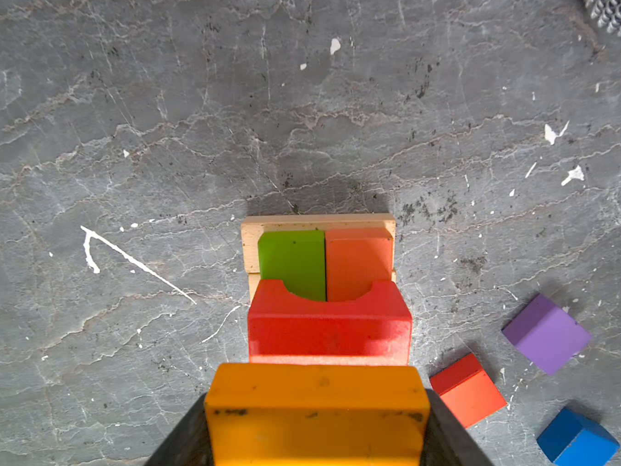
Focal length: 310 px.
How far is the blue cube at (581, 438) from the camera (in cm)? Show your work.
Real size ≈ 3.3 cm
Endpoints: (559, 465), (596, 422)
Size in the image = √((596 − 559)² + (465 − 422)²) = 57 px
Depth = focal length × real size / size in the image = 310 × 3.3 / 57 = 17.9 cm
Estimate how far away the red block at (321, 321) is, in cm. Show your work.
Real size ≈ 5.9 cm
Endpoints: (247, 321), (411, 323)
Size in the image = √((411 − 247)² + (323 − 321)²) = 164 px
Depth = focal length × real size / size in the image = 310 × 5.9 / 164 = 11.2 cm
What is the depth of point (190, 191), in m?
0.16
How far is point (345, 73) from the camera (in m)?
0.14
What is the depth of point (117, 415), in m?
0.20
